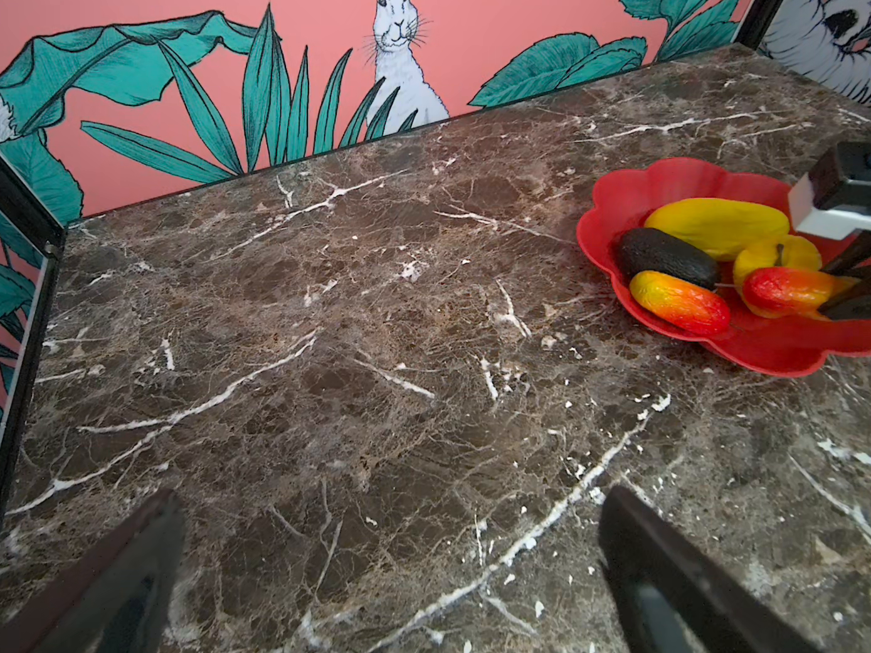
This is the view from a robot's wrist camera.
fingertip approach offset of the fruit bowl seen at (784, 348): 229 millimeters
lateral correction for the fruit bowl: Right
